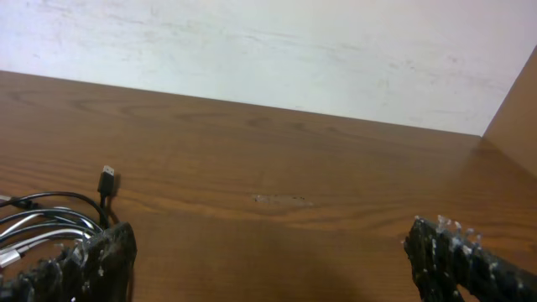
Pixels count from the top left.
<question>Depth estimate for the faint scuff seen at (281, 200), please. Tell me briefly.</question>
<answer>Depth: 0.361 meters.</answer>
<question>is the faint scuff seen at (281, 200) left of the jaws</question>
<answer>nope</answer>
